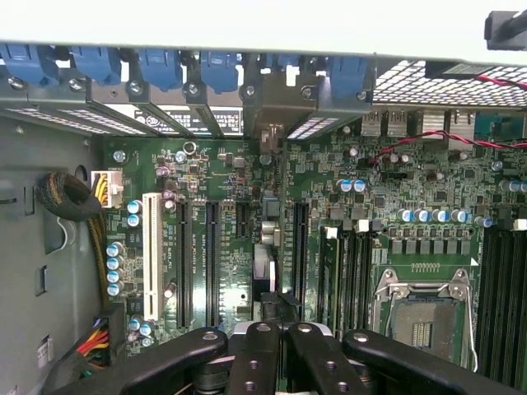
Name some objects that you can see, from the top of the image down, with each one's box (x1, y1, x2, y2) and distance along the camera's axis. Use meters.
- blue plastic clip: [0, 44, 59, 87]; 0.100 m
- blue plastic clip: [72, 47, 121, 86]; 0.101 m
- blue plastic clip: [138, 49, 183, 91]; 0.101 m
- blue plastic clip: [200, 52, 239, 94]; 0.103 m
- blue plastic clip: [327, 57, 368, 99]; 0.106 m
- green motherboard: [105, 132, 527, 369]; 0.234 m
- white power connector: [91, 171, 124, 208]; 0.204 m
- black cable bundle: [35, 172, 109, 305]; 0.162 m
- blue capacitor: [352, 179, 366, 193]; 0.224 m
- white expansion slot: [142, 193, 163, 320]; 0.213 m
- blue capacitor: [127, 200, 142, 214]; 0.218 m
- black memory slot: [205, 202, 221, 326]; 0.229 m
- black memory slot: [292, 202, 309, 305]; 0.229 m
- black memory slot: [236, 202, 251, 239]; 0.227 m
- black memory slot: [175, 203, 193, 328]; 0.228 m
- black memory slot: [476, 228, 527, 388]; 0.246 m
- black memory slot: [343, 231, 372, 330]; 0.232 m
- blue capacitor: [106, 242, 124, 258]; 0.219 m
- blue capacitor: [106, 256, 123, 270]; 0.220 m
- blue capacitor: [128, 315, 142, 332]; 0.224 m

